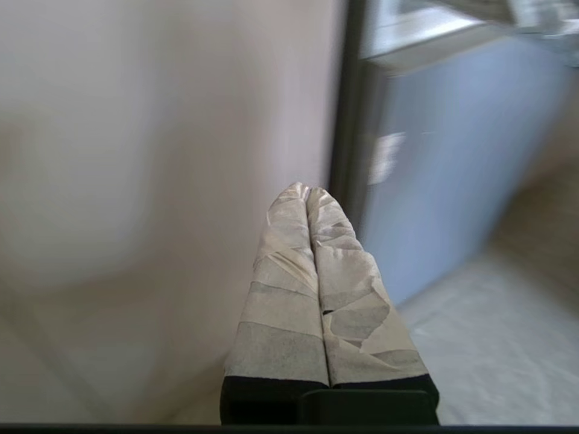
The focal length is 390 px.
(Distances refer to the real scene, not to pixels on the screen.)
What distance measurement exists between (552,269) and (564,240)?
159 millimetres

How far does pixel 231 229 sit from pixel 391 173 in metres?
0.29

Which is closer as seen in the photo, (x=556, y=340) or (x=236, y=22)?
(x=236, y=22)

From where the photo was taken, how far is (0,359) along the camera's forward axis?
546mm

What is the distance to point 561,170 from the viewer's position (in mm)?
1661

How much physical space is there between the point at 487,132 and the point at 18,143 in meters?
0.81

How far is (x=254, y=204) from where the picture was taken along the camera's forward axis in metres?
0.67

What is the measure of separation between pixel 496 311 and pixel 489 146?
22.47 inches

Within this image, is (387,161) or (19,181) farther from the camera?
(387,161)

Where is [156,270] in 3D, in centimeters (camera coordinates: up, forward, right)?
(-8.6, 62.6, -21.6)

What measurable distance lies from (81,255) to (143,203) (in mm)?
109

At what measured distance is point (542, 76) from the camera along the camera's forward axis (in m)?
0.82

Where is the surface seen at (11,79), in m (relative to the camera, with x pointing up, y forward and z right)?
(0.129, 0.359, -0.262)

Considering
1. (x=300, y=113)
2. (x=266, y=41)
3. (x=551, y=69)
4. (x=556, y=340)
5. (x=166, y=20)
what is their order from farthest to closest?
(x=556, y=340) > (x=551, y=69) > (x=300, y=113) > (x=266, y=41) > (x=166, y=20)

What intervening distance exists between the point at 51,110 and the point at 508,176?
1040 millimetres

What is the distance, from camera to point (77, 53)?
0.38 metres

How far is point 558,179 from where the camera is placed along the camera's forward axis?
1.63 metres

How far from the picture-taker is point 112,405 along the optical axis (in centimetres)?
78.6

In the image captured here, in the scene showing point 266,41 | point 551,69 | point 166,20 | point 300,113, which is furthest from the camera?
point 551,69

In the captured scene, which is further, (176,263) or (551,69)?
(551,69)

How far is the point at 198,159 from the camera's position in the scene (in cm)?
54.3

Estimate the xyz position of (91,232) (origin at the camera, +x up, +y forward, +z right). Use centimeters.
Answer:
(-2.1, 51.2, -26.3)

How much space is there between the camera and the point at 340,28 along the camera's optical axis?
558 mm
